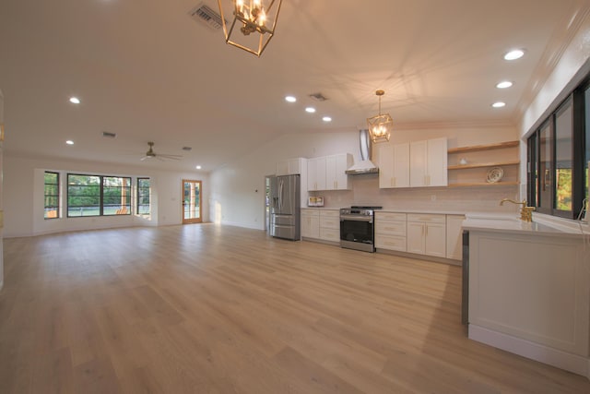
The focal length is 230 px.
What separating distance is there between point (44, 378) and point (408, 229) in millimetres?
4687

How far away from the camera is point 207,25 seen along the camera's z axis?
93.0 inches

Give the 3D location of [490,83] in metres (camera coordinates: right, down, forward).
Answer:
(2.46, -1.42, 2.84)

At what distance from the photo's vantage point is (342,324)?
2.07 metres

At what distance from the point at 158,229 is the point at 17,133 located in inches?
172

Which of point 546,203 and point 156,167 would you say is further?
point 156,167

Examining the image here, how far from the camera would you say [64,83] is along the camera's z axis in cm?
399

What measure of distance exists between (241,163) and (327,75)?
6.56 meters

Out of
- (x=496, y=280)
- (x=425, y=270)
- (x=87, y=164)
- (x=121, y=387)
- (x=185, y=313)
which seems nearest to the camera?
(x=121, y=387)

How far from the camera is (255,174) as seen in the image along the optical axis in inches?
333

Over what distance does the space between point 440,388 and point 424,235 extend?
3098 millimetres

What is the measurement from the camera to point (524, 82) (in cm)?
274

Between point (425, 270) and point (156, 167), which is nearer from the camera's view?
point (425, 270)

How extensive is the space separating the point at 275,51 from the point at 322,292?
2.95 metres

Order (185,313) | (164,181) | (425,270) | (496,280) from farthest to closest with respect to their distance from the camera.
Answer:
(164,181)
(425,270)
(185,313)
(496,280)

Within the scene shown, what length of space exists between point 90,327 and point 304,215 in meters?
4.65

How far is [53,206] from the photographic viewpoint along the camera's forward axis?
762 centimetres

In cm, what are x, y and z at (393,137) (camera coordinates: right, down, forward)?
(213, -128, 491)

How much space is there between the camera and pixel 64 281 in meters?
3.12

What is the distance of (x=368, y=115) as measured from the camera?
4586 millimetres

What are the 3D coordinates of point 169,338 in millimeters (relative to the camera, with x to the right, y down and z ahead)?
(-1040, 1166, 1868)

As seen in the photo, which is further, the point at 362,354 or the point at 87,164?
the point at 87,164

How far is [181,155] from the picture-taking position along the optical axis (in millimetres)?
8188
